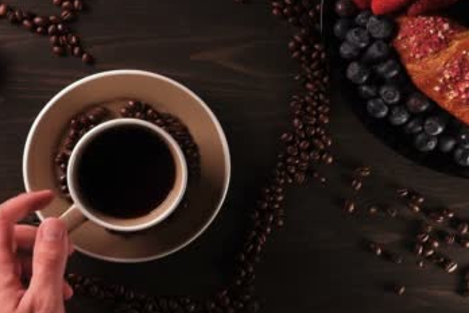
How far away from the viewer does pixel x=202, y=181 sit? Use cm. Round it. About 78 cm.
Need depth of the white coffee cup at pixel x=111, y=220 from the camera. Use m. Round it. About 0.73 m.
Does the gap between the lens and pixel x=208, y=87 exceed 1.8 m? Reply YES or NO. NO.
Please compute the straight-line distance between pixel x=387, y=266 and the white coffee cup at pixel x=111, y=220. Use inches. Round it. About 10 in.
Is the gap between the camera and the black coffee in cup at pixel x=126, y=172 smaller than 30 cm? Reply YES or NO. NO.
